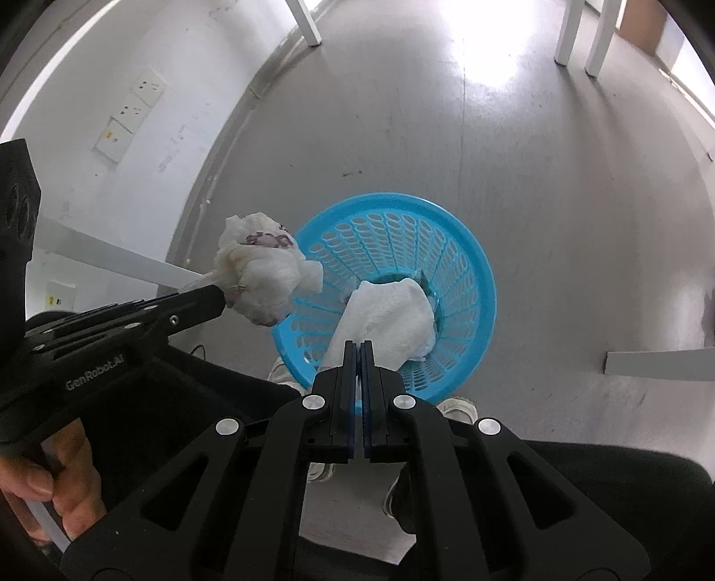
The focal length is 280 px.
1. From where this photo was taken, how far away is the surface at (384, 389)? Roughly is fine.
90 millimeters
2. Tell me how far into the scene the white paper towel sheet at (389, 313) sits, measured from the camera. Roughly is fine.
146 millimeters
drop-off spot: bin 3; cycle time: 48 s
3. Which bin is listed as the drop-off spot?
The drop-off spot is bin 3.
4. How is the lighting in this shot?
Bright, with glare on the floor.
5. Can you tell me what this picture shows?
A black gripper is seen from above a blue plastic basket with white crumpled material in it, while another gripper at the left holds a crumpled white bundle over a grey floor.
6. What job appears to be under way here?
Someone seems to be using handheld grippers to put crumpled white items into a basket or take them out.
